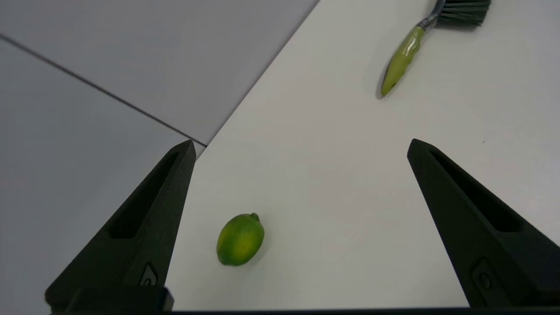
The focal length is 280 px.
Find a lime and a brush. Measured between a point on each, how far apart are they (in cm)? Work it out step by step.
Lime: at (240, 239), depth ≈ 41.6 cm
Brush: at (409, 52), depth ≈ 43.4 cm
Offset across the image ≈ 38.3 cm
Depth offset = 43.4 - 41.6 = 1.8 cm
Straight-line distance = sqrt(offset across the image^2 + depth offset^2) = sqrt(38.3^2 + 1.8^2) = 38.3 cm
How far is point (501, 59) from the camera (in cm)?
41.1
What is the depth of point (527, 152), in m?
0.365
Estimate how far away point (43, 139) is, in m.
0.344
